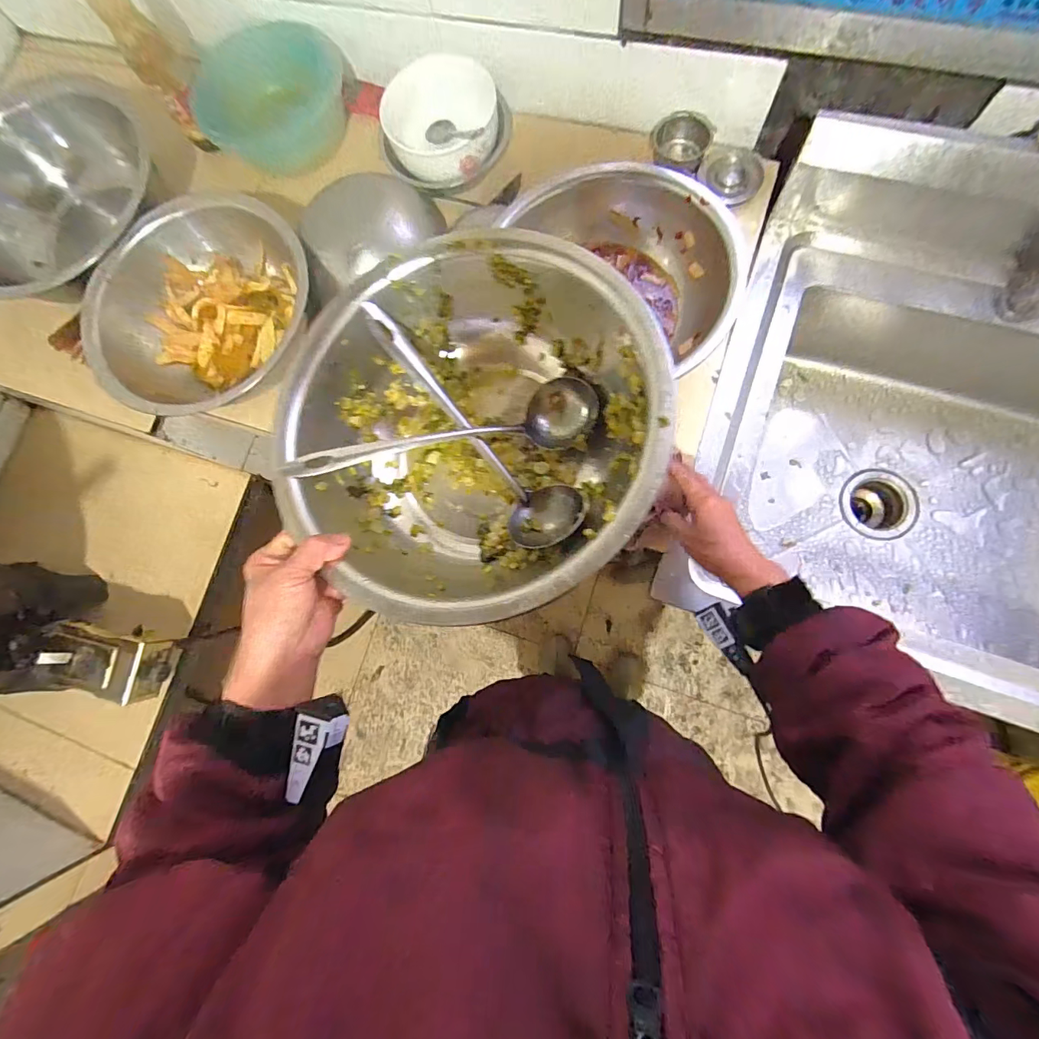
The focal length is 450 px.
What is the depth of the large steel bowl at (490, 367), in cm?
40.1
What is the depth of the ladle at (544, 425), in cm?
41.8
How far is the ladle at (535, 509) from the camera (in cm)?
41.3
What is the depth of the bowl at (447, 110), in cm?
64.6
